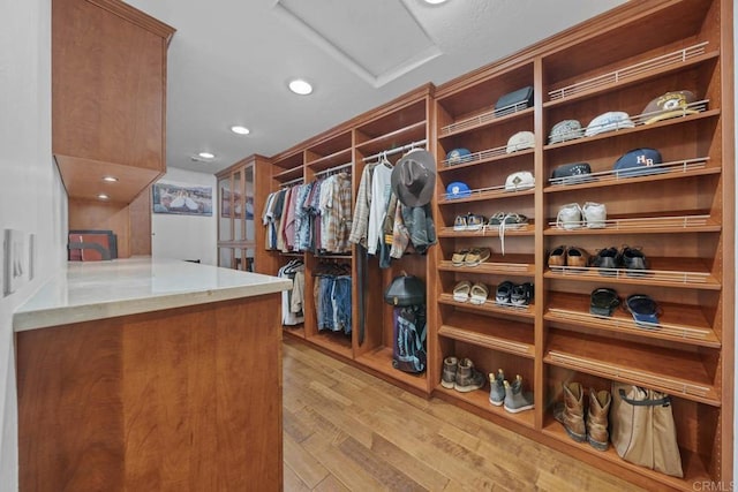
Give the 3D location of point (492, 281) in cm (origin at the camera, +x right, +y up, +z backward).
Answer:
(87, -25, -184)

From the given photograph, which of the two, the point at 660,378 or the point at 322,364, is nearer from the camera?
the point at 660,378

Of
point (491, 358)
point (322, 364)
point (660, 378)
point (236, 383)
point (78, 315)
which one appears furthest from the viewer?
point (322, 364)

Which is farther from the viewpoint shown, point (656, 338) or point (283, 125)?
point (283, 125)

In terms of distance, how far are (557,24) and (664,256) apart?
1269 millimetres

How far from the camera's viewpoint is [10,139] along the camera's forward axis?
460 millimetres

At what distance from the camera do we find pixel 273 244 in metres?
3.10

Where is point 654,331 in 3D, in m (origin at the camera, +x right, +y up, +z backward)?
(1.26, -0.38, -1.16)

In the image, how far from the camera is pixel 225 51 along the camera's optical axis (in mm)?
1464

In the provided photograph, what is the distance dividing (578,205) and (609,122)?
409 millimetres

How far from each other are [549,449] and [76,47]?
2821 mm

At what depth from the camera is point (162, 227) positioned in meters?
3.75

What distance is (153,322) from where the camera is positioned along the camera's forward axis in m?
0.64

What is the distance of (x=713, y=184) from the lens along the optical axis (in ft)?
3.73

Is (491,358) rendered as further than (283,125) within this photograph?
No

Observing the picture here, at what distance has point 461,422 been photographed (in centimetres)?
159

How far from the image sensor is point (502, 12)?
1204 millimetres

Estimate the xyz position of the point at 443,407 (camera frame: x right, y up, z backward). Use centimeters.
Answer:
(49, -106, -174)

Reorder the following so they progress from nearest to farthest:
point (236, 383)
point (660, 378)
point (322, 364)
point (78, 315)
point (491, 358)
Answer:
point (78, 315) < point (236, 383) < point (660, 378) < point (491, 358) < point (322, 364)

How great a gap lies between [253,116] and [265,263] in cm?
170

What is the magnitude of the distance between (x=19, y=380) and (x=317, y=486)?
116 centimetres

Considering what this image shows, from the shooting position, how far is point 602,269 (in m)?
1.28

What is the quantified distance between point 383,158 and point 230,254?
276cm
